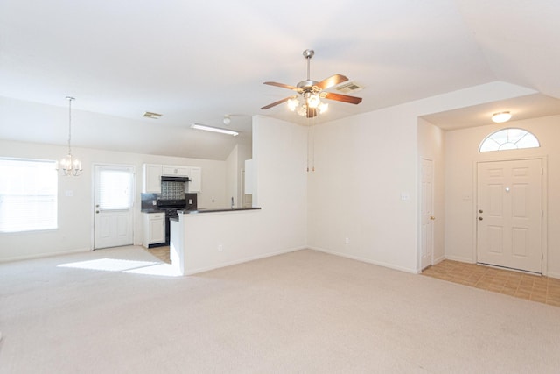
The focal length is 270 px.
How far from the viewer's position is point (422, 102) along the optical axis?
4.25 metres

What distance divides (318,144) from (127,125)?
164 inches

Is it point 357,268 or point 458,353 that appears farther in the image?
point 357,268

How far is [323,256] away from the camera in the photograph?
543 centimetres

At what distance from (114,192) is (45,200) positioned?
124 cm

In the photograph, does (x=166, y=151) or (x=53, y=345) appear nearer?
(x=53, y=345)

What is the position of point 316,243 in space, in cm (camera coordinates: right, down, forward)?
(82, 126, 598)

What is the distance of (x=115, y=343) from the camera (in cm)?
238

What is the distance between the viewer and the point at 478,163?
16.2 ft

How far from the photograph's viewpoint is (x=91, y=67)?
312cm

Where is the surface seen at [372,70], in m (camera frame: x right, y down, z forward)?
(1.12, -1.41, 3.21)

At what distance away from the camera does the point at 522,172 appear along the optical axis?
4.50 metres

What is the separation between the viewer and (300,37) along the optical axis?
8.17ft

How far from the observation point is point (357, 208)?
5.17 m

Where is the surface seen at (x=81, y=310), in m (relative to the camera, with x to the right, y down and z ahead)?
(-2.26, 1.41, 3.03)

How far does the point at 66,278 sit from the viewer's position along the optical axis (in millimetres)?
4082

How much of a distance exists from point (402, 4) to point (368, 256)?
4.05 m

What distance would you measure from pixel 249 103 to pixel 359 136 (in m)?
2.18

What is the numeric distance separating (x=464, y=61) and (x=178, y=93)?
3.71 metres

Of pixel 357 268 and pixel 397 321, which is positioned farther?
pixel 357 268

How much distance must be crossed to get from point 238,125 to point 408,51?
3.97 metres

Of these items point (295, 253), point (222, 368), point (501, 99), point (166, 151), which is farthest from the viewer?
point (166, 151)

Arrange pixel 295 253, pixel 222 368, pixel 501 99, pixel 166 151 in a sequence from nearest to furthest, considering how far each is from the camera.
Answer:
pixel 222 368 < pixel 501 99 < pixel 295 253 < pixel 166 151
